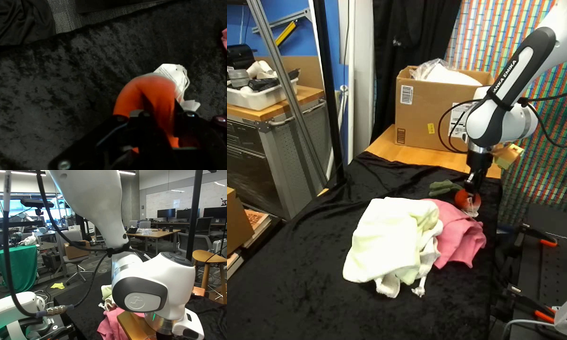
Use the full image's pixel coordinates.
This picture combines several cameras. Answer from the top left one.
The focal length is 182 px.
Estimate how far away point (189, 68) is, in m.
0.206
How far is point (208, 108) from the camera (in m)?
0.220
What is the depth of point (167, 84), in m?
0.159
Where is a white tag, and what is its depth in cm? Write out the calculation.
Position in the image: (171, 72)
Edge pixels: (161, 64), (186, 82)
Apparent span = √((186 − 161)² + (82 − 64)²) = 31 px
Real span ≈ 3.6 cm
Distance = focal length × real span ÷ apparent span = 182 × 3.6 ÷ 31 = 21.1 cm
